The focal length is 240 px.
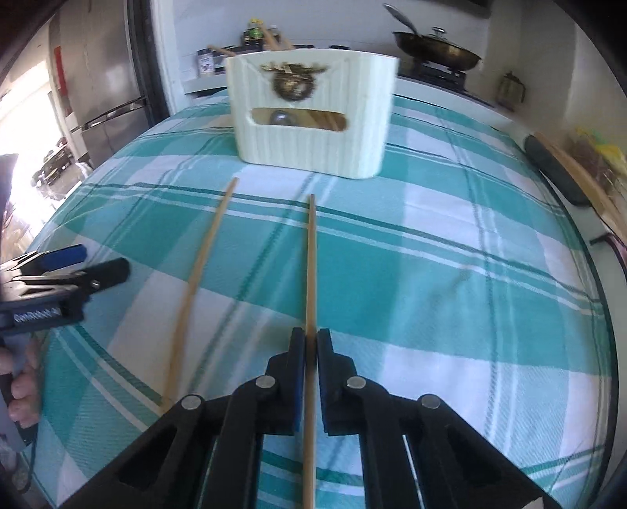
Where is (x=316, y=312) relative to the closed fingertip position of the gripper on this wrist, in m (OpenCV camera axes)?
(0.003, -0.012, 0.011)

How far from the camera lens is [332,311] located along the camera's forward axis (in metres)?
0.140

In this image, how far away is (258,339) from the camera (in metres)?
0.129

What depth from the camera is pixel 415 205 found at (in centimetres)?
20.0

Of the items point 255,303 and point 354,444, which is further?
point 255,303

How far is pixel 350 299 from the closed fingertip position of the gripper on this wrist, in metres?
0.035

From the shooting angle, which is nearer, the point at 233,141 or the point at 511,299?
the point at 511,299

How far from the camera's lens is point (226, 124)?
336 millimetres

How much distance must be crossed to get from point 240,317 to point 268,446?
2.97 inches

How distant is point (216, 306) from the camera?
0.141m

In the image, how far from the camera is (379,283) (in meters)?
0.152

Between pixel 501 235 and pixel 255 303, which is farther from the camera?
pixel 501 235

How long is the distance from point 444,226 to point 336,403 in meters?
0.180

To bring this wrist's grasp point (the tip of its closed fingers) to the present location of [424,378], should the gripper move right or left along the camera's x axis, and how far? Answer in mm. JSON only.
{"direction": "right", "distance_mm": 63}

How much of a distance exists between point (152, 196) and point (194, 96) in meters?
0.703

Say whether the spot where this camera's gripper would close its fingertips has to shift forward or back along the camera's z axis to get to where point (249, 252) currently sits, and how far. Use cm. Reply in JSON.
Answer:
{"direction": "forward", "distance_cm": 3.8}

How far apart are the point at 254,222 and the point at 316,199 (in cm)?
5.7

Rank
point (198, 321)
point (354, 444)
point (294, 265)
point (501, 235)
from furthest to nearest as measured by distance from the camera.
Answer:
point (501, 235) → point (294, 265) → point (198, 321) → point (354, 444)

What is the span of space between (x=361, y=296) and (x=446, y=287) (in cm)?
6.4

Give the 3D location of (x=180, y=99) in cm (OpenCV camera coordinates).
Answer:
(-44.9, -59.7, 58.8)

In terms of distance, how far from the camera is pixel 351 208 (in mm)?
195

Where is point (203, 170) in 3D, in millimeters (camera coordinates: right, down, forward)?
(-121, -115, 241)

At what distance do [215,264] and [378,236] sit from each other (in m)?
0.121

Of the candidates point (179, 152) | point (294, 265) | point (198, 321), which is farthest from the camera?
point (179, 152)

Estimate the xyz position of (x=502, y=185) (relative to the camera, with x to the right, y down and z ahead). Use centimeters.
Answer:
(27.1, -12.0, 23.9)

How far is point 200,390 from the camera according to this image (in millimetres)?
109

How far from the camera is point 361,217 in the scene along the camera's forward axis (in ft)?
0.618
